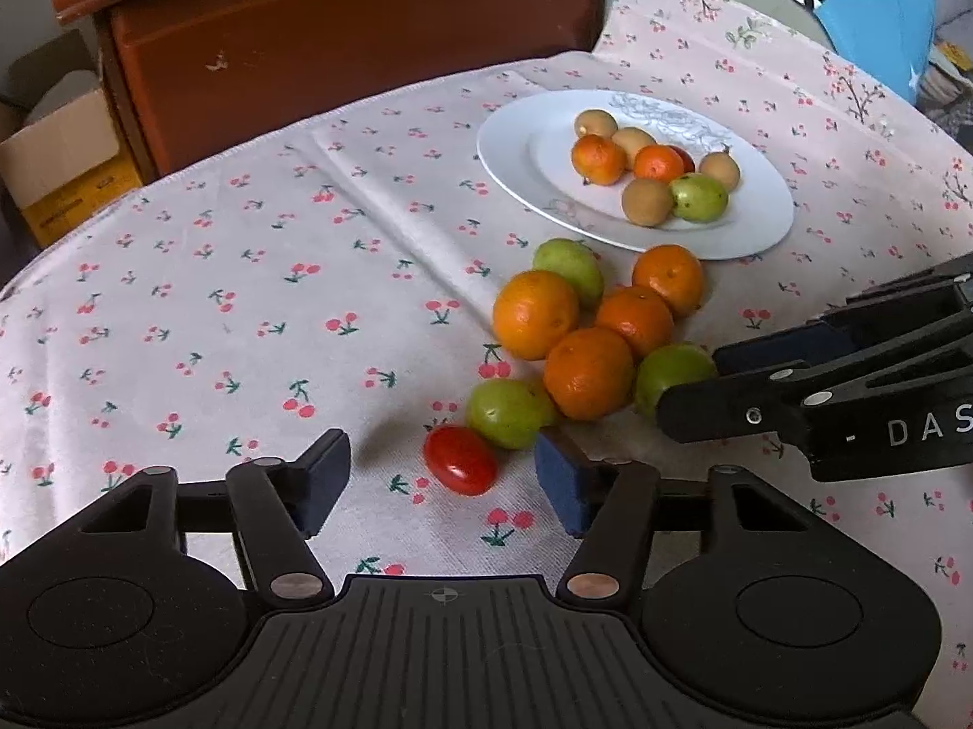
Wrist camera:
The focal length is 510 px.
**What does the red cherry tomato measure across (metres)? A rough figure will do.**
0.03 meters

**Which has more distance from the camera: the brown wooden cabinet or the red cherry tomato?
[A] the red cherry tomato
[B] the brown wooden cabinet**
[B]

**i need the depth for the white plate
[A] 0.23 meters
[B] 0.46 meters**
[A]

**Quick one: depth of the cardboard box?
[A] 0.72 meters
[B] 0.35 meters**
[B]

